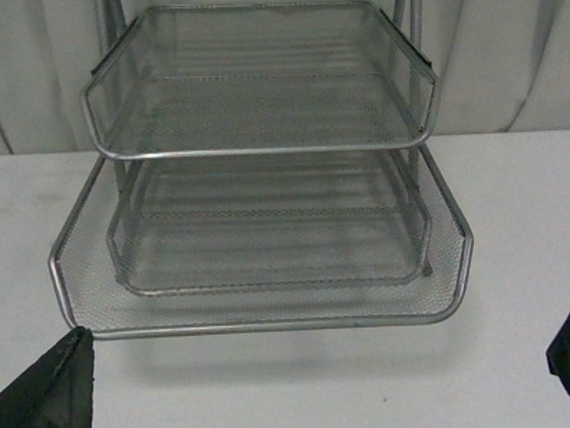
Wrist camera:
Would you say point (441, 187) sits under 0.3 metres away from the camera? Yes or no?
no
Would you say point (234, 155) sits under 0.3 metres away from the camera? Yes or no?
no
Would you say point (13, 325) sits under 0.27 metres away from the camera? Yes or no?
no
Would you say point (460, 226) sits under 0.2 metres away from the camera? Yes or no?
no
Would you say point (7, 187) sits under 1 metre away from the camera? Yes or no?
yes
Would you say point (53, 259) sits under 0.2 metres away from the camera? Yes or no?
no
